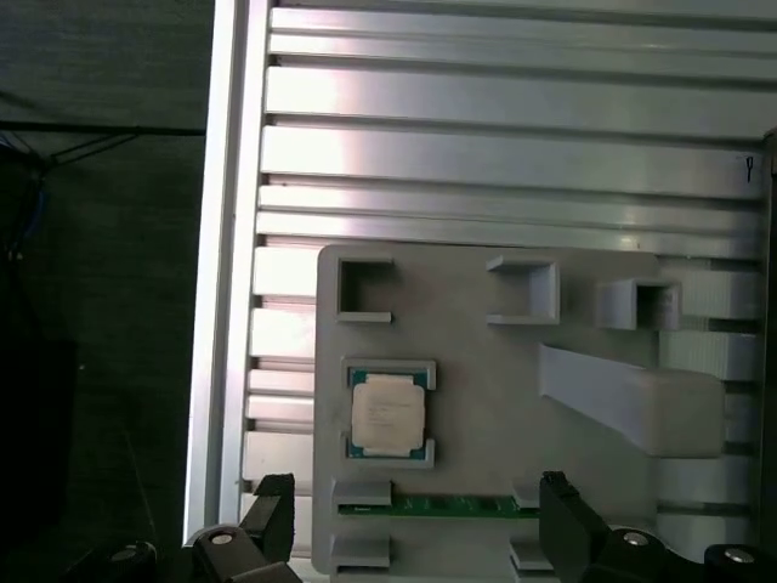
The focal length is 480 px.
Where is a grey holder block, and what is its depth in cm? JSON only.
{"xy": [637, 303], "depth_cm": 29.3}
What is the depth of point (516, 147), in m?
0.32
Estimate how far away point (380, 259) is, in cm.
26.8
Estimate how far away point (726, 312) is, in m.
0.31
